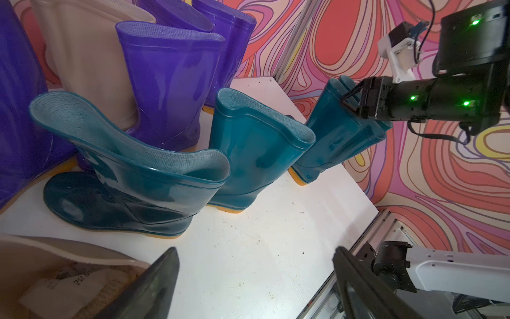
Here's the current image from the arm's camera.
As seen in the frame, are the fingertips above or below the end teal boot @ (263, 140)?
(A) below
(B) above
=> A
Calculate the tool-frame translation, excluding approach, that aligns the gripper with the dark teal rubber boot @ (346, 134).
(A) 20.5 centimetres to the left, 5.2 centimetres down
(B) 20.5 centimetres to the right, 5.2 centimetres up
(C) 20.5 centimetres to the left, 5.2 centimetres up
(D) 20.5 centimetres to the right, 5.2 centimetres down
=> D
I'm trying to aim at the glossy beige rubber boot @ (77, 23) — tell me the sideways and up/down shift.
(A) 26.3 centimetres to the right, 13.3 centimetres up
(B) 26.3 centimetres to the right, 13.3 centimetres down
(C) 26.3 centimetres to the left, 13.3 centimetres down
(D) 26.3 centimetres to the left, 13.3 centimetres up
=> D
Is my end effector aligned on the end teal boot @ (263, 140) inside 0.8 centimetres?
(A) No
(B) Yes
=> A
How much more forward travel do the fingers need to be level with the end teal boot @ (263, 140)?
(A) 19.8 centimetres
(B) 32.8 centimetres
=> A
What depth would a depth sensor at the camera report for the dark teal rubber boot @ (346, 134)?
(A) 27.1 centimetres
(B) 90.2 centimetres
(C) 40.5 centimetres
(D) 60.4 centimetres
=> C
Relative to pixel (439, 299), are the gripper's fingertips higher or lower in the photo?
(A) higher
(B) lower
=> A
